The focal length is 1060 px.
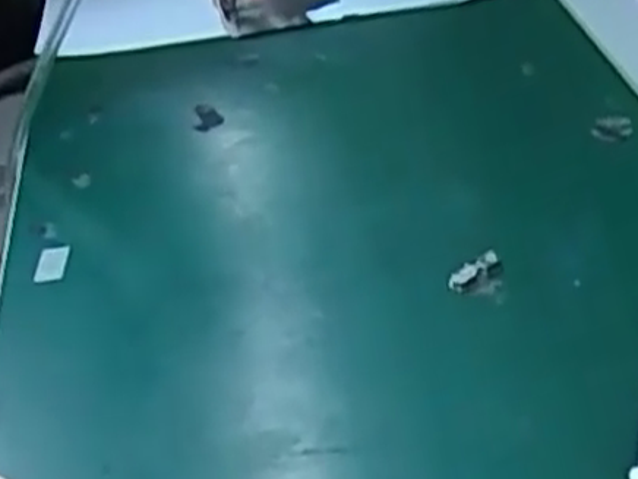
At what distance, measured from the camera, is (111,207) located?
0.480 m

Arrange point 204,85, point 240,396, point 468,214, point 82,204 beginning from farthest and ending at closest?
point 204,85, point 82,204, point 468,214, point 240,396

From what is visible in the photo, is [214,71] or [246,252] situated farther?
[214,71]

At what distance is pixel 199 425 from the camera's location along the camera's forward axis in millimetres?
361

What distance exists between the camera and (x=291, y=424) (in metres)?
0.356

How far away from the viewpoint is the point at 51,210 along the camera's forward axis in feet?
1.563

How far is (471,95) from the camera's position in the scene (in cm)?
50.5

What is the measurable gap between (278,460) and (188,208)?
0.159m

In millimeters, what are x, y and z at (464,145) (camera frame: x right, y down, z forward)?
(65, -42, 472)

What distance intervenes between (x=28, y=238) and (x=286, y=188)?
112 mm

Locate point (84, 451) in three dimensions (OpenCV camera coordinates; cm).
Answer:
(-7.7, 6.9, 35.6)

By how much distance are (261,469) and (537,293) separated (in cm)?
12.8

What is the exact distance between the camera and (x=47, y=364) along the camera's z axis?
0.395m

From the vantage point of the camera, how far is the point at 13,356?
39.8cm

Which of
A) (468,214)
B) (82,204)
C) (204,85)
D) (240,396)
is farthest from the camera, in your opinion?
(204,85)

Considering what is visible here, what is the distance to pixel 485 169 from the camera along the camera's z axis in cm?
45.8

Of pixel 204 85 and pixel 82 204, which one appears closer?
pixel 82 204

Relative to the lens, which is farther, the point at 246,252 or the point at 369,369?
the point at 246,252

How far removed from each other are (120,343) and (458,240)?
0.448ft

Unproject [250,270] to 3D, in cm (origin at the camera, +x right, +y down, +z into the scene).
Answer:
(-2.7, 1.2, 42.9)

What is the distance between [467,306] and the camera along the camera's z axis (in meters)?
0.401

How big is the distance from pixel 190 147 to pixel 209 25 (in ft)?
0.421

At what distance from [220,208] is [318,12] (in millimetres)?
178
